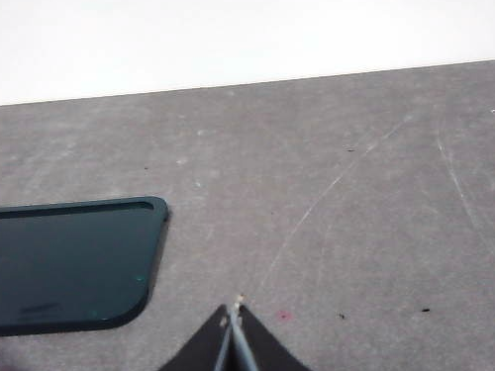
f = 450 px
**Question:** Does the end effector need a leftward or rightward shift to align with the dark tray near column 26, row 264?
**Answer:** Left

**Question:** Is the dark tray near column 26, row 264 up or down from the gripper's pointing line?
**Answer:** Down

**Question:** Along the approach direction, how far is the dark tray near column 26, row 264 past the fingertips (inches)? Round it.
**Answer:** Approx. 9 inches

